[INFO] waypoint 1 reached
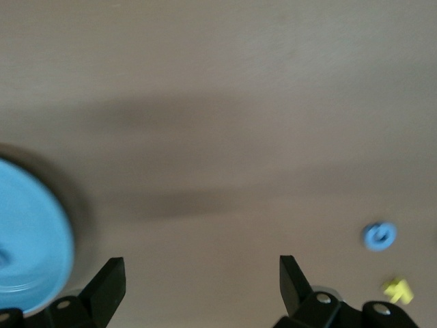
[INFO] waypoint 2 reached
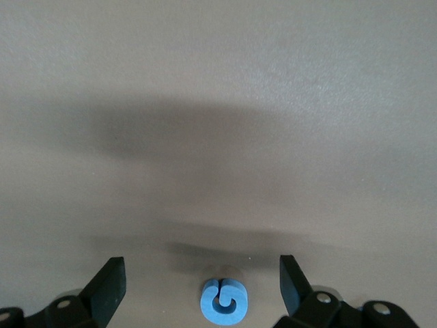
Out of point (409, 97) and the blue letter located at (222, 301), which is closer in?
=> Point (409, 97) is closer.
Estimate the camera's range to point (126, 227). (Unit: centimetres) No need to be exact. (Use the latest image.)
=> That's 17 centimetres.
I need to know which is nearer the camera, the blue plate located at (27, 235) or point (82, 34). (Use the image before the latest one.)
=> Point (82, 34) is closest.
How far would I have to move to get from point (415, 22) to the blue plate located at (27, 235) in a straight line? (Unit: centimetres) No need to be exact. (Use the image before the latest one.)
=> My estimate is 44 centimetres.
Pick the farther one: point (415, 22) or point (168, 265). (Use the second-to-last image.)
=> It would be point (168, 265).
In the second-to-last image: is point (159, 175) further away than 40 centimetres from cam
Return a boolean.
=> false
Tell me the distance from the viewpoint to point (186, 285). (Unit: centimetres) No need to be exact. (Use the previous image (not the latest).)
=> 32 centimetres.
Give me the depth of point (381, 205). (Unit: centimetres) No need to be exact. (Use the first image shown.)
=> Depth: 29 centimetres.
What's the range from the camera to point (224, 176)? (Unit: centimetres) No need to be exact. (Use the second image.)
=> Point (224, 176) sits about 16 centimetres away.
